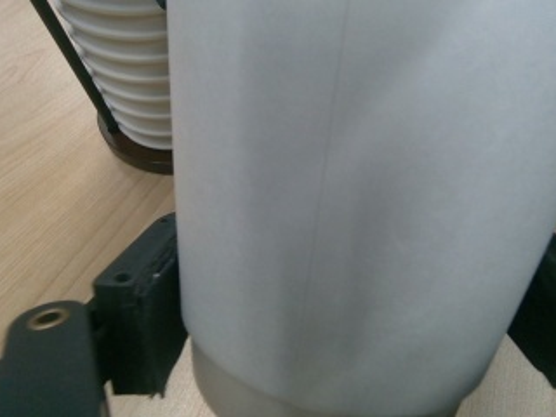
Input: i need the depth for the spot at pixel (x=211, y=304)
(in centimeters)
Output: The camera is separated from the spot at pixel (x=211, y=304) by 7 cm.
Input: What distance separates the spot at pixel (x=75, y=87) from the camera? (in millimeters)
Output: The spot at pixel (x=75, y=87) is at a depth of 288 mm.
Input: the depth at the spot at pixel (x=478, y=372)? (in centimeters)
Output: The distance from the camera to the spot at pixel (x=478, y=372) is 7 cm.
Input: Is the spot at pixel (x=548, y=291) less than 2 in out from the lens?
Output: No.
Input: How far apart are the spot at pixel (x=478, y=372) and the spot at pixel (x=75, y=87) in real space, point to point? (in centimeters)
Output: Between the spot at pixel (x=478, y=372) and the spot at pixel (x=75, y=87), the distance is 31 cm.
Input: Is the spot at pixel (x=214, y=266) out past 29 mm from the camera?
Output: Yes.
